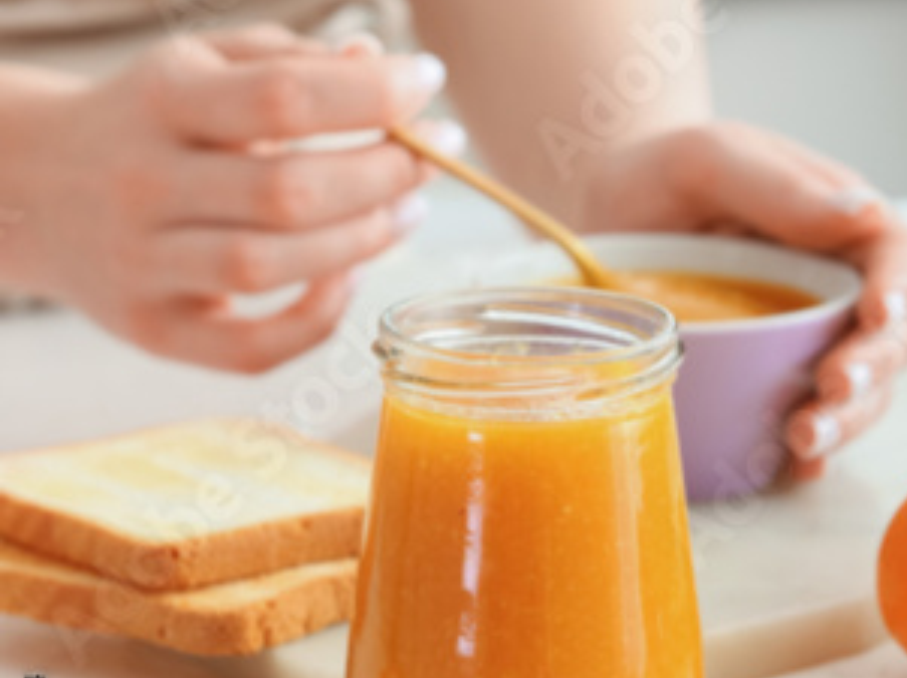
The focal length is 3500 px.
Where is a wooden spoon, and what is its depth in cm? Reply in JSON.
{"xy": [513, 206], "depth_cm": 93.8}
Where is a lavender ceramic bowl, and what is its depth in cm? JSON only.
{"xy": [724, 354], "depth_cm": 95.5}
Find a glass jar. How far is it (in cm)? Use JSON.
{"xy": [528, 580], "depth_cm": 76.1}
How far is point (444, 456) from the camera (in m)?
0.769
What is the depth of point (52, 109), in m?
1.042
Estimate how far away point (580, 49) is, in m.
1.221
